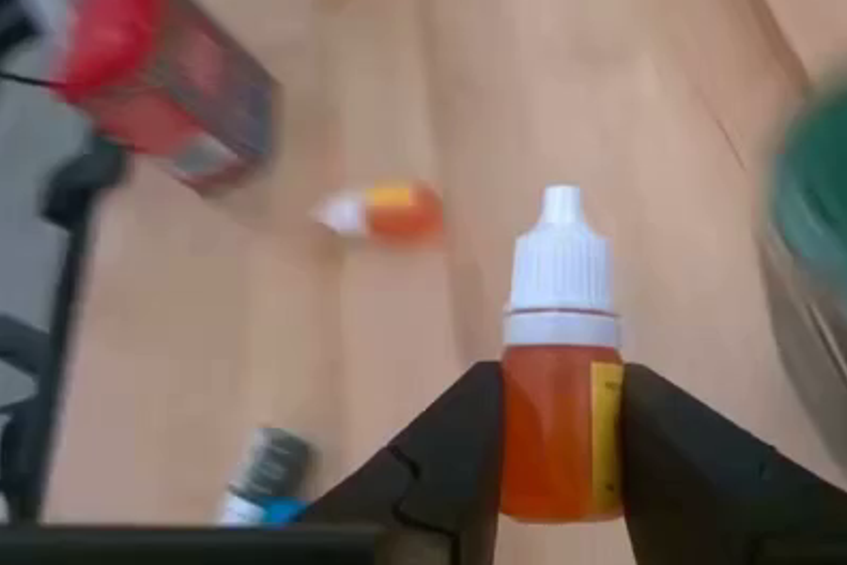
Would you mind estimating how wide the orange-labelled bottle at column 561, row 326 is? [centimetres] 1.6 centimetres
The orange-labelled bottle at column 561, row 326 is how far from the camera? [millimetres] 97 millimetres
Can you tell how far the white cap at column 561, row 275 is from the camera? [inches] 4.0 inches
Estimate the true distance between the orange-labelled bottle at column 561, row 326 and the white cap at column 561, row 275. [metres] 0.008 metres
